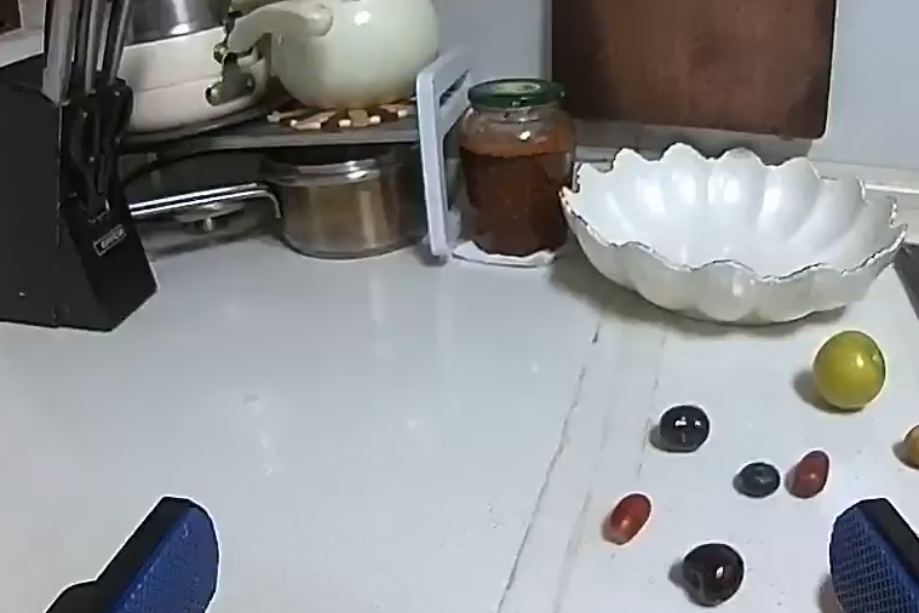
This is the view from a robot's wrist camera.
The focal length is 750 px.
### How far is the knife block at (x=57, y=263) away from the jar at (x=515, y=137)? In m, please.
0.402

### I want the one farther from the camera, the white scalloped bowl or the knife block.
white scalloped bowl

### How far does the jar at (x=515, y=137) extend at its longest? In m, please.
0.153

### How far into the scene is the jar at (x=515, y=137), counting from the camera? In m, please.
0.613

